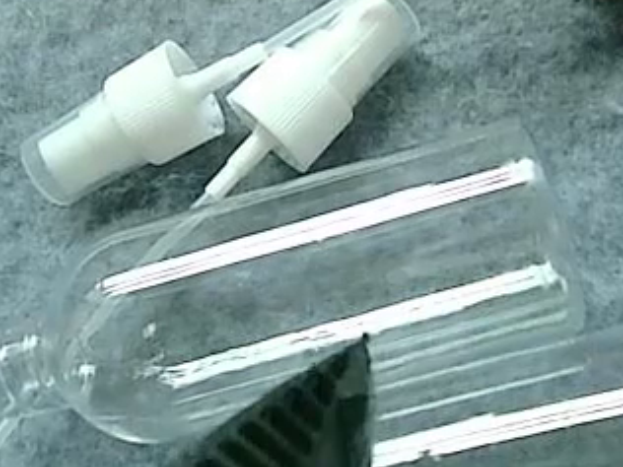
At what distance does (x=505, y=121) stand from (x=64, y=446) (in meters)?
0.116

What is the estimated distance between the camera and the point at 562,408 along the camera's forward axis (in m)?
0.169

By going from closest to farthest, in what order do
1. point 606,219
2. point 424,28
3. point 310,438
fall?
point 310,438 < point 606,219 < point 424,28

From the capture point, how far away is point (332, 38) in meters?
0.189

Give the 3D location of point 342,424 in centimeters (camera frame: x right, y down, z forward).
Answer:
(0.4, 2.5, 11.9)

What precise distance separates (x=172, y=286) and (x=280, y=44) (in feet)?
0.197

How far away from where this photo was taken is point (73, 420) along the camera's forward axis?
193mm

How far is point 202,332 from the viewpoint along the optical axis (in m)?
0.192

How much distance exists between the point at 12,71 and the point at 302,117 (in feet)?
0.279

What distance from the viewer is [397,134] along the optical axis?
197 mm

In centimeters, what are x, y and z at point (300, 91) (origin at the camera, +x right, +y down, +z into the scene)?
(-0.2, -2.9, 18.5)

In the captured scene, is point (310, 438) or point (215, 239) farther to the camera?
point (215, 239)

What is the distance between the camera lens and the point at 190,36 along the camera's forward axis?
0.718ft

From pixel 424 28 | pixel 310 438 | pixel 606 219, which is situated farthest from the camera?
pixel 424 28

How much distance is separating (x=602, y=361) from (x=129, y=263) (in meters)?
0.104

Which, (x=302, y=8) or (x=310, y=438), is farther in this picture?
(x=302, y=8)

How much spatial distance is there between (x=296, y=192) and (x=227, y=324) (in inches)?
1.27

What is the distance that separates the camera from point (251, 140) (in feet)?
0.621

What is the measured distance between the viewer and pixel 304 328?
18.7 centimetres

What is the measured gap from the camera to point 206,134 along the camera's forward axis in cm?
19.7

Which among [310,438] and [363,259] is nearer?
[310,438]

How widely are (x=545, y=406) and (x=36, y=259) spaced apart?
0.385 ft

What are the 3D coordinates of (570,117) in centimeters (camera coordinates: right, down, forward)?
(5.6, -2.5, 18.8)
